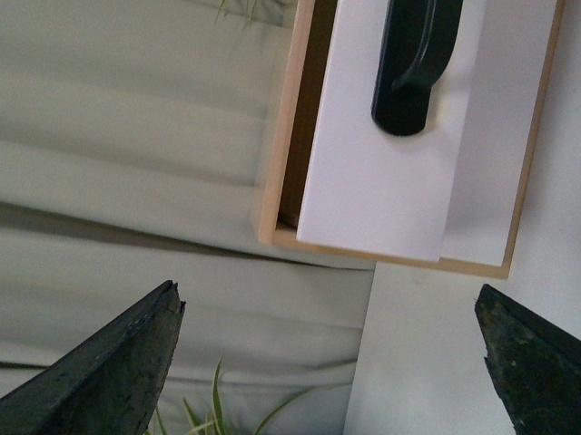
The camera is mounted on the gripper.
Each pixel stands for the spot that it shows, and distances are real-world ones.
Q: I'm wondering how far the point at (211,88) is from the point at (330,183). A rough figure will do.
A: 39 cm.
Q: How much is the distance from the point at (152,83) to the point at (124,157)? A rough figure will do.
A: 11 cm.
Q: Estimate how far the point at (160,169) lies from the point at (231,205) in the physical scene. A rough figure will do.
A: 11 cm.
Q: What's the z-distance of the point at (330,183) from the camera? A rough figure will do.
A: 18 cm.
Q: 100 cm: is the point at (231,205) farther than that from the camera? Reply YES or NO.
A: NO.
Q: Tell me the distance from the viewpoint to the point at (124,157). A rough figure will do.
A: 50 cm.
